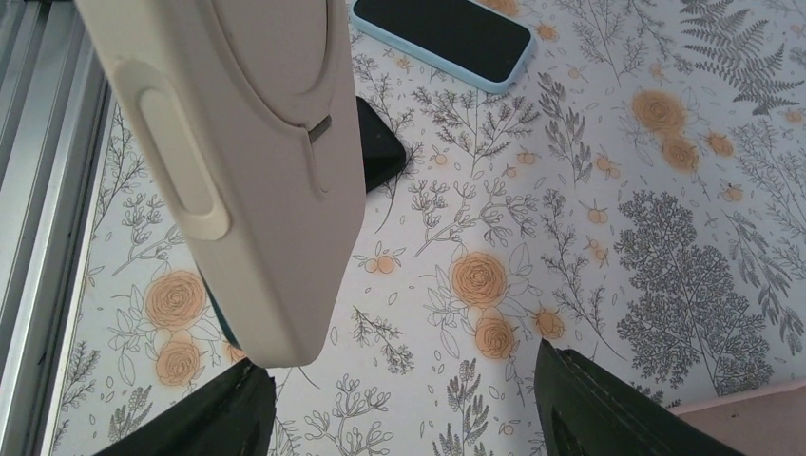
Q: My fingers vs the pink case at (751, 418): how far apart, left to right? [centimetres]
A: Right 21.8 centimeters.
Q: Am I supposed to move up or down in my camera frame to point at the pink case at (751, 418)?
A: Down.
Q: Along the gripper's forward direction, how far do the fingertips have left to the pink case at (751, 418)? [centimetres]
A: Approx. 11.8 centimeters.
